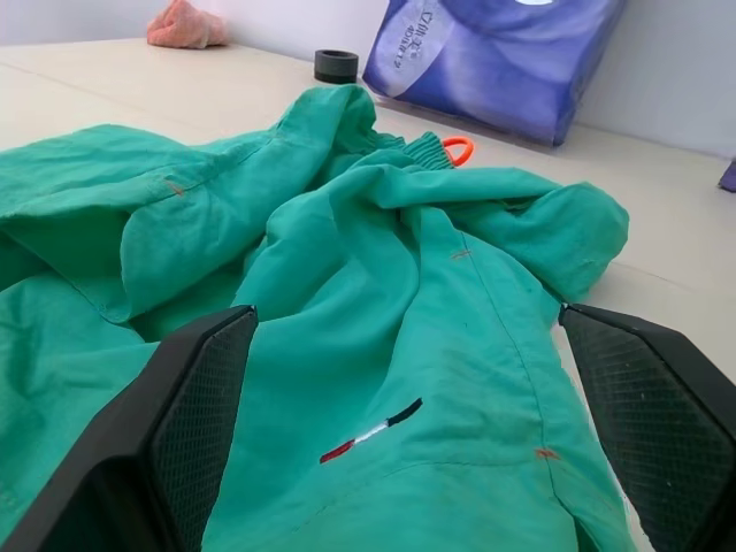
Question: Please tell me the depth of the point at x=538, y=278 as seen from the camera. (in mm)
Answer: Approximately 254 mm.

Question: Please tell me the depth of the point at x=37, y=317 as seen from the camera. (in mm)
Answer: Approximately 174 mm.

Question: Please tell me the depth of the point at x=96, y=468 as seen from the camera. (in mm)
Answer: Approximately 55 mm.

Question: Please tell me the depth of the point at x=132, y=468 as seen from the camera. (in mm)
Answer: Approximately 57 mm.

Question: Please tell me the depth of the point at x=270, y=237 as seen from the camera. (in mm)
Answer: Approximately 208 mm.

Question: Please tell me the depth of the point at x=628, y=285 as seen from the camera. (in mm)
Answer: Approximately 277 mm.

